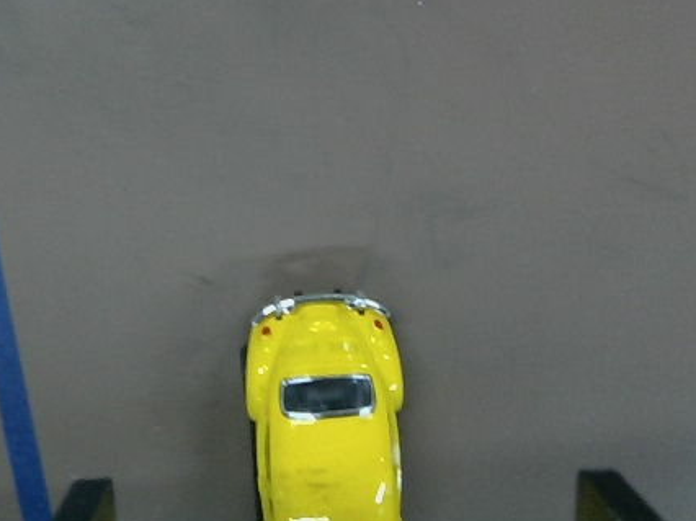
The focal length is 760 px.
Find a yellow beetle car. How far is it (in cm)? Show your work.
Location: (322, 363)
Endpoints: (253, 454), (399, 449)
Size in pixels = sqrt((399 - 253)^2 + (454 - 449)^2) = 146 px
Physical size: about 4.0 cm
Distance from the camera = focal length * physical size / size in pixels = 760 * 4.0 / 146 = 20.8 cm
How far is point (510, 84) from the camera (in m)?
0.22
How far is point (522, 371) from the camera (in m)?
0.24
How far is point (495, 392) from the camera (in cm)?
24.2
